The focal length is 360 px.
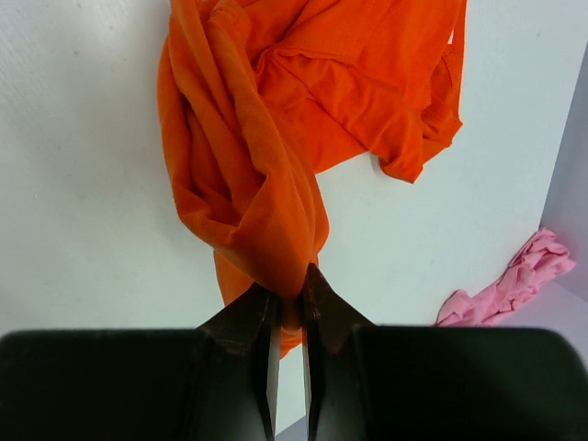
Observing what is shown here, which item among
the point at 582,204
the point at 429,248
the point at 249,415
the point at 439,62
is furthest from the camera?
the point at 582,204

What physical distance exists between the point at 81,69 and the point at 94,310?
19.3 cm

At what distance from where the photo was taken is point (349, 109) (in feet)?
0.968

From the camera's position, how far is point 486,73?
14.71 inches

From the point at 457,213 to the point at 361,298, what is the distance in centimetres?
17.2

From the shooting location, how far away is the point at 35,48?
19.8cm

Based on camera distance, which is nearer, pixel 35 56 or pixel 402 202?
pixel 35 56

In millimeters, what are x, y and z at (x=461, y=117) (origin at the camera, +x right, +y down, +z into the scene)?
(186, -111, 390)

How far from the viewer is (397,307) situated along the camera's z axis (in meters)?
0.541

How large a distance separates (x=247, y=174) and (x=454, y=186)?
37.5cm

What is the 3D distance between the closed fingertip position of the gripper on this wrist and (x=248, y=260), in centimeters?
3.6

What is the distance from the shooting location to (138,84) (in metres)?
0.231

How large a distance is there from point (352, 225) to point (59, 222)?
0.893ft

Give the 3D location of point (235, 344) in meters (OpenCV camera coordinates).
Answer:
(-0.010, 0.023, 0.067)

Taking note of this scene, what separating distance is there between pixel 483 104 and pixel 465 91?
40 millimetres

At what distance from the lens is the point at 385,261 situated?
46.4 cm

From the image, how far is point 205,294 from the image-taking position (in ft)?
1.146

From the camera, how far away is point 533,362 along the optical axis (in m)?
0.031

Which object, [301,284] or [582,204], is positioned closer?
[301,284]

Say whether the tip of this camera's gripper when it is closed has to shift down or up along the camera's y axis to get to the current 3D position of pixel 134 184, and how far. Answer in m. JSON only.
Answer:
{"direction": "up", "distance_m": 0.046}

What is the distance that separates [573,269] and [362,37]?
2.097 feet

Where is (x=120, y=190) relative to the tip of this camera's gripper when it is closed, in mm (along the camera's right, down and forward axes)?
(-123, -41, 112)

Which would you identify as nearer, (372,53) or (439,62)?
(372,53)

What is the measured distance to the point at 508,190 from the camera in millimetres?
519

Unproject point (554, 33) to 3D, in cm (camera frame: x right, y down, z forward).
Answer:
(28.8, -20.3, 39.1)

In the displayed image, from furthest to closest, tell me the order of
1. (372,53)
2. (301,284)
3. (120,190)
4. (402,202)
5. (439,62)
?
1. (402,202)
2. (439,62)
3. (372,53)
4. (120,190)
5. (301,284)

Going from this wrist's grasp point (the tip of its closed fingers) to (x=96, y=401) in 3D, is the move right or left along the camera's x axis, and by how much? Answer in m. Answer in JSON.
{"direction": "left", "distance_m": 0.016}
